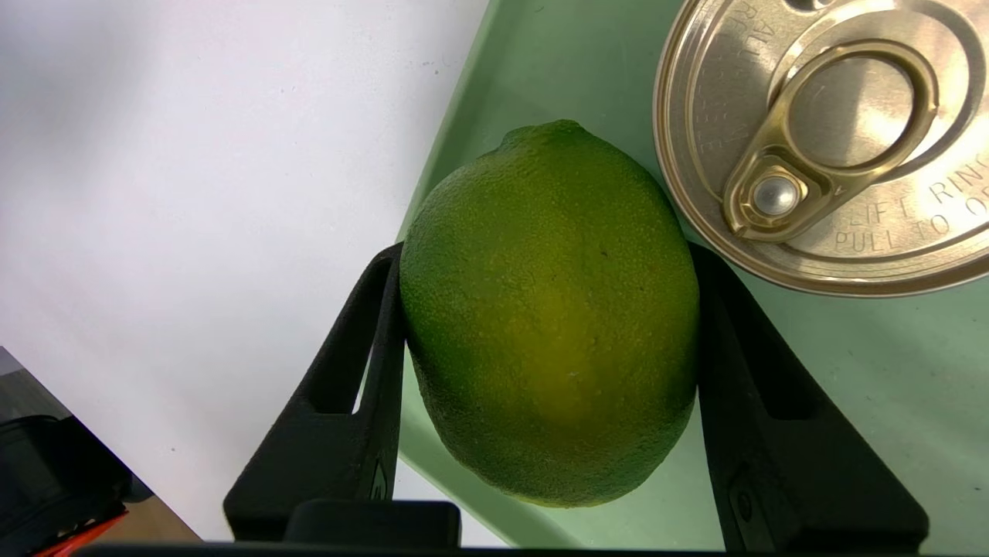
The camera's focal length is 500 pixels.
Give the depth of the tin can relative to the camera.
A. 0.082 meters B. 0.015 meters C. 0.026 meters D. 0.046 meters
A. 0.082 meters
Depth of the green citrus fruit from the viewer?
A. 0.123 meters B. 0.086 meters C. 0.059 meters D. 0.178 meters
B. 0.086 meters
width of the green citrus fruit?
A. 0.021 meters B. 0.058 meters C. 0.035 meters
B. 0.058 meters
